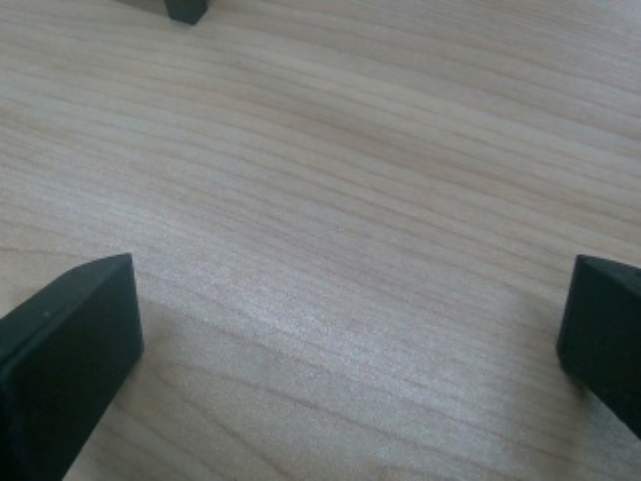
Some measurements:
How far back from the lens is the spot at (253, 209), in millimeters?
It's 63 millimeters away.
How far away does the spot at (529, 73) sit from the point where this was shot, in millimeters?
I'd say 77 millimeters.
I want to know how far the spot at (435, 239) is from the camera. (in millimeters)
Looks like 61 millimeters.
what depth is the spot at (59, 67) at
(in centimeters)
Roughly 7.5 centimeters from the viewpoint.
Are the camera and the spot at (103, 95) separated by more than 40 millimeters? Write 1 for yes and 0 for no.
1
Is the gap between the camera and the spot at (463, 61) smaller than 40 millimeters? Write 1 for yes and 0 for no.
0
